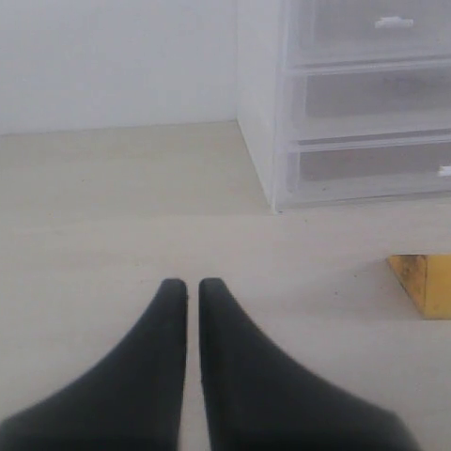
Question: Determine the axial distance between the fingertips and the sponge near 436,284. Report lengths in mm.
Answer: 195 mm

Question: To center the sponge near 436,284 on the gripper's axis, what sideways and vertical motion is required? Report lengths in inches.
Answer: right by 6.8 in / down by 3.9 in

